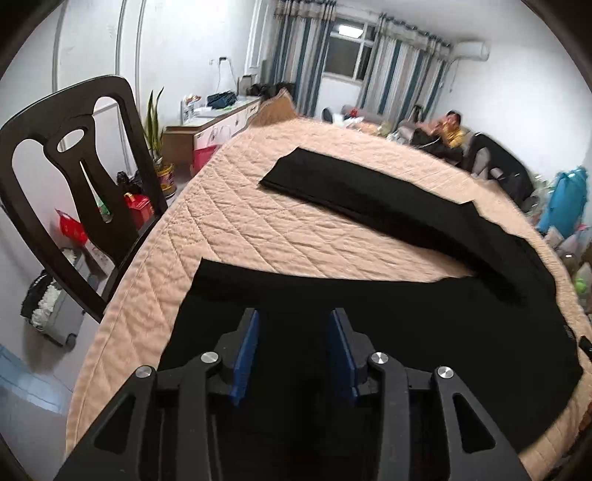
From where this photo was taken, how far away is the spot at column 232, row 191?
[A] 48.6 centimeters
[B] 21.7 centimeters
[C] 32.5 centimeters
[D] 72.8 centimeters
B
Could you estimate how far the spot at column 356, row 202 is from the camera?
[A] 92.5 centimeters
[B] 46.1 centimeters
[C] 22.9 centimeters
C
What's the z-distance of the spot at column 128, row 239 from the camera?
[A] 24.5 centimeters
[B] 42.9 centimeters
B
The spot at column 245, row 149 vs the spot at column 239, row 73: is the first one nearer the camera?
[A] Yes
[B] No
A
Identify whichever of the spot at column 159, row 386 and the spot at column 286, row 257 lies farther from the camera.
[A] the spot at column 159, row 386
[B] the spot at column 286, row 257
B
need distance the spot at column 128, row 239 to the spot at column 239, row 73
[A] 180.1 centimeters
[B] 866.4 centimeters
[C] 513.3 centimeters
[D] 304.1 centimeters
D
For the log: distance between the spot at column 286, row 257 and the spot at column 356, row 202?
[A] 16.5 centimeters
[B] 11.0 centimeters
B
